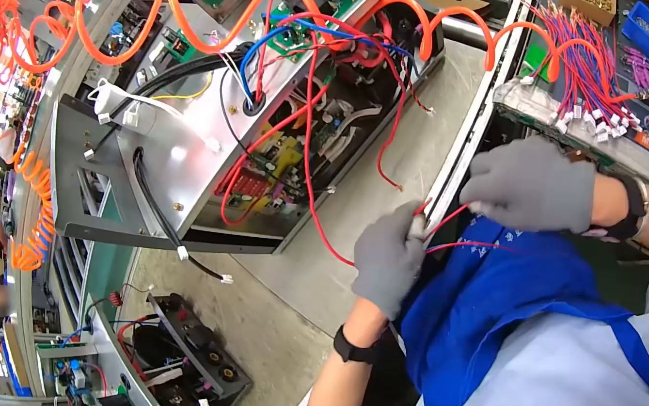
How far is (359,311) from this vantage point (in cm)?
31.4

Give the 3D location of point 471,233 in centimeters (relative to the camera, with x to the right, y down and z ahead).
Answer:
(28.1, 6.6, 52.8)

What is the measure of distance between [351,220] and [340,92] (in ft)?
0.76

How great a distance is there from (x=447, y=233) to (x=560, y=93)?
1.202ft

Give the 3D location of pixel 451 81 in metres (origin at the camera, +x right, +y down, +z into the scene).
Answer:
(0.229, -0.217, 0.474)

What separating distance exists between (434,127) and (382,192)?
0.14 meters

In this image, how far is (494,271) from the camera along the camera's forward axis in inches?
18.12

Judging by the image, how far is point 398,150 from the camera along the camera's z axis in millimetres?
500

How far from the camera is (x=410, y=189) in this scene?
481mm

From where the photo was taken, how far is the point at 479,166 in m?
0.26

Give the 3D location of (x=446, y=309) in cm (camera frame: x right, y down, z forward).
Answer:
(20.6, 19.3, 47.0)

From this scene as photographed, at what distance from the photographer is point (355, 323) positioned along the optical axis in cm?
31.4

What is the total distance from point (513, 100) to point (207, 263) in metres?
0.69

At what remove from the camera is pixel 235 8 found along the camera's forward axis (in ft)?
1.15

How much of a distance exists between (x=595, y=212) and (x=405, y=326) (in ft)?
1.36

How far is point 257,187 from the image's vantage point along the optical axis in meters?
0.40

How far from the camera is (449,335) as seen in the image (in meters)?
0.43
